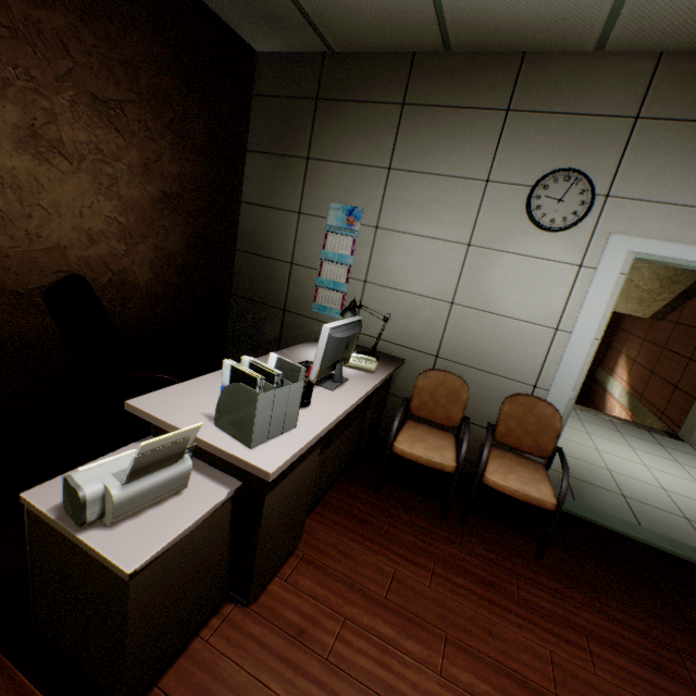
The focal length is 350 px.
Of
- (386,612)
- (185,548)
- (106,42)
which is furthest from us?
(106,42)

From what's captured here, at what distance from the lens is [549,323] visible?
272cm

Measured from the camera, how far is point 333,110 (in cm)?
308

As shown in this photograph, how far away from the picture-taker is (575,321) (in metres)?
2.63

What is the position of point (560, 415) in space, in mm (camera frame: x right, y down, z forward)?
(1605, 513, 2627)

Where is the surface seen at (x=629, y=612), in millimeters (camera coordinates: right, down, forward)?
(1685, 1587, 2086)

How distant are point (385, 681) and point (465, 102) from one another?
3602 millimetres

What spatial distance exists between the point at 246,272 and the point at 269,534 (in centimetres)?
282

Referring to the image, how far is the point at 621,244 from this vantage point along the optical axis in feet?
8.00

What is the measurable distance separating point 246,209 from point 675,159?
3.47m

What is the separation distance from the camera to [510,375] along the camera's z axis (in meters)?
2.90

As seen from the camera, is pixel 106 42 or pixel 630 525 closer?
pixel 106 42

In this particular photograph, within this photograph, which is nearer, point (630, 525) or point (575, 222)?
point (575, 222)

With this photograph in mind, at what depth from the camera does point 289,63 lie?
316 cm

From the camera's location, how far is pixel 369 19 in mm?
2473

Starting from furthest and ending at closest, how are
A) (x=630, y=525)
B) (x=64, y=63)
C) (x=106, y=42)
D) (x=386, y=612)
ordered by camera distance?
(x=630, y=525) > (x=106, y=42) > (x=64, y=63) > (x=386, y=612)

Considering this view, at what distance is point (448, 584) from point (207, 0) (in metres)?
4.39

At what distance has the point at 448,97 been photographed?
107 inches

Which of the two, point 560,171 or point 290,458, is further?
point 560,171

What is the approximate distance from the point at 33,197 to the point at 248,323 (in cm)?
205

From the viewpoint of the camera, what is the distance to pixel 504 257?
9.06 feet

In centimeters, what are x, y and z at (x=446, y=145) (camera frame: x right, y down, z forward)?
(79, -162, 278)

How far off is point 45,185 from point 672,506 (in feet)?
18.7
